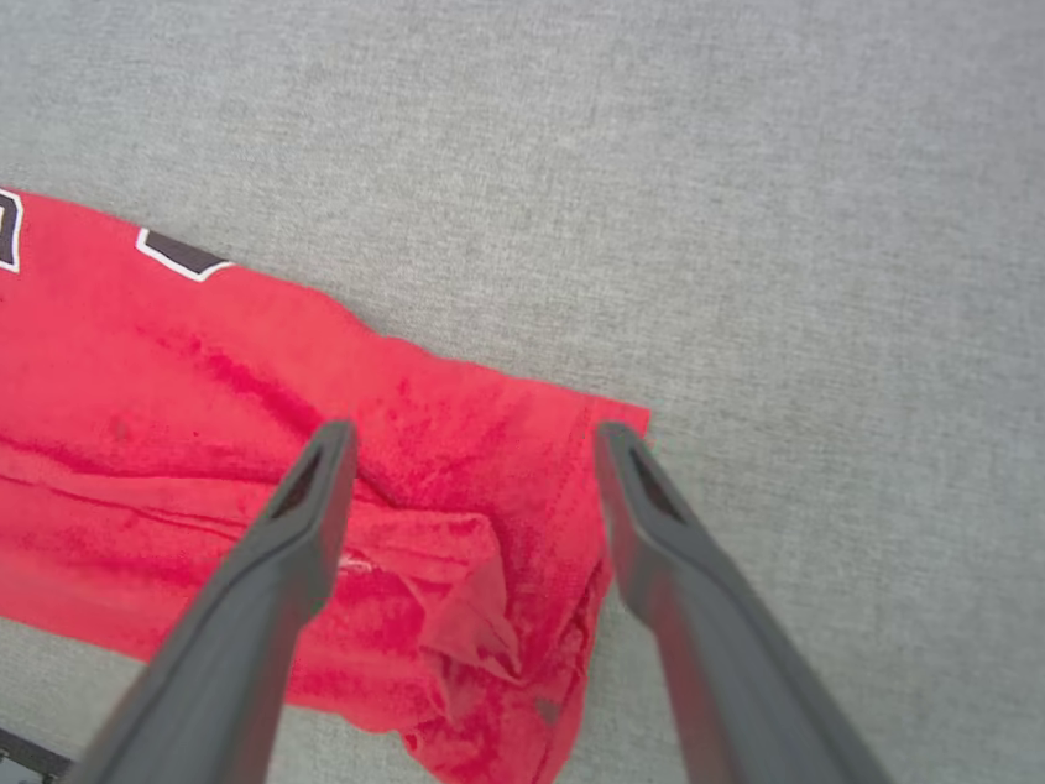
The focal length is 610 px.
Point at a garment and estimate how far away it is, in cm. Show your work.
Position in the image: (6, 395)
Edges: (49, 629), (188, 246)
Size in pixels = √((188 − 49)² + (629 − 246)²) = 407 px
True size ≈ 14.0 cm
Distance = focal length × true size / size in pixels = 610 × 14.0 / 407 = 21.0 cm
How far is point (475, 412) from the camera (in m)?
0.180
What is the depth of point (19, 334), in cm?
21.4
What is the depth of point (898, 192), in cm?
18.9
